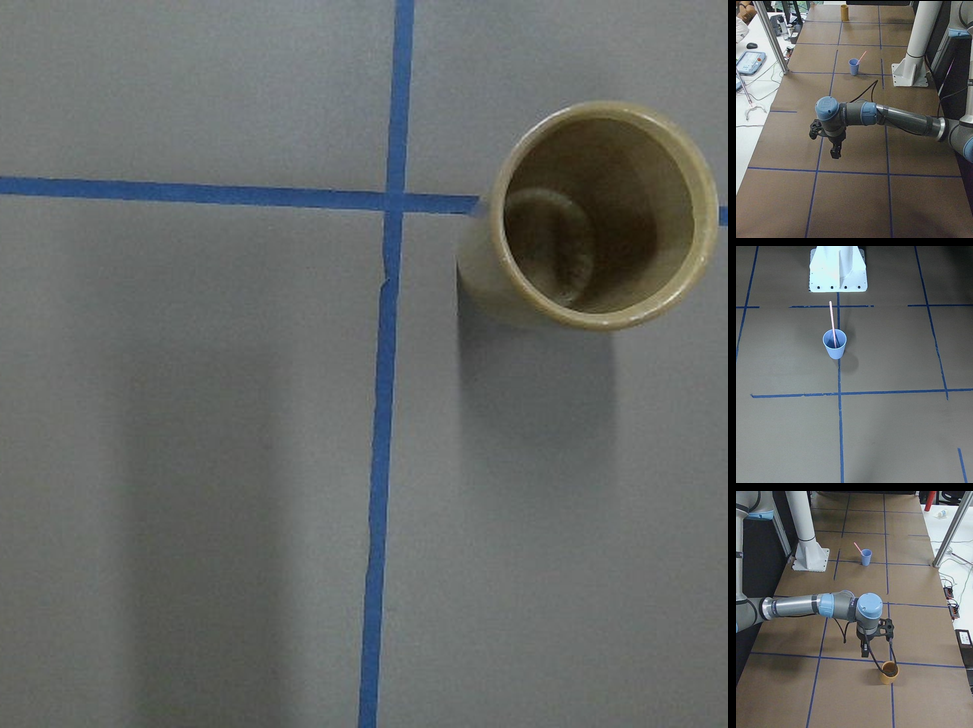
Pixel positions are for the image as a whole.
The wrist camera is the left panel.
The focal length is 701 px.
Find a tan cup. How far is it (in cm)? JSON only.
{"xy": [595, 211], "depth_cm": 36.5}
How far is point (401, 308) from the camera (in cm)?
38.8
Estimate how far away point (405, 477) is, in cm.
39.1
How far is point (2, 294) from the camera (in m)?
0.39
